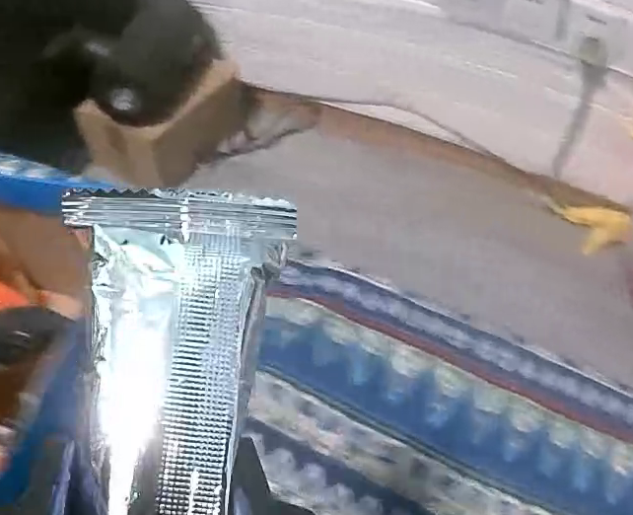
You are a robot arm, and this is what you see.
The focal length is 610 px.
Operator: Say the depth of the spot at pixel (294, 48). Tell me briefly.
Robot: 95.2 cm.
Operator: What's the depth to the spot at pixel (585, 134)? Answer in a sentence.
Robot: I'd say 81.7 cm.
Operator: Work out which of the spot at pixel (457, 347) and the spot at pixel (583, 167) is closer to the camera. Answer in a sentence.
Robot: It's the spot at pixel (457, 347).
